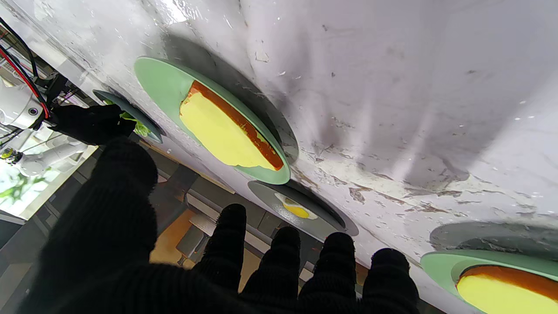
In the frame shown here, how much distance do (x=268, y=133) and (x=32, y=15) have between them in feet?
1.526

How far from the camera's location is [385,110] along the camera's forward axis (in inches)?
4.65

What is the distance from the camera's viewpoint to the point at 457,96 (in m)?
0.092

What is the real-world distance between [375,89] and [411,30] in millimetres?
31

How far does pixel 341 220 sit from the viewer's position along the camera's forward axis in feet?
1.052

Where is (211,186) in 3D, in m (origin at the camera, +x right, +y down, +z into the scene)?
(-0.203, 0.084, 0.829)

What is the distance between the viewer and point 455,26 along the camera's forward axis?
2.94 inches

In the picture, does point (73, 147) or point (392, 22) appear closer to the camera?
point (392, 22)

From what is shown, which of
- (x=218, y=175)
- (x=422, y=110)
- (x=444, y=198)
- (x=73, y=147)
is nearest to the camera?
(x=422, y=110)

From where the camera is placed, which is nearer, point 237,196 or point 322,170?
point 322,170

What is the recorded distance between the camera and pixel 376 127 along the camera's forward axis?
13.1 cm

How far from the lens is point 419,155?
12.9 cm

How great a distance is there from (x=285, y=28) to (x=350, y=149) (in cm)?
8.8

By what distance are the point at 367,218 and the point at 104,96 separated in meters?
0.562

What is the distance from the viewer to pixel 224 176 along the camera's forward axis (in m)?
0.614

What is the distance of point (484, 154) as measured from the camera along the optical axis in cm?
10.5

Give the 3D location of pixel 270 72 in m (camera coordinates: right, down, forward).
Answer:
(0.001, -0.055, 0.145)

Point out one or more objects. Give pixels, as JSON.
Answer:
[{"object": "egg", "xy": [296, 210]}]
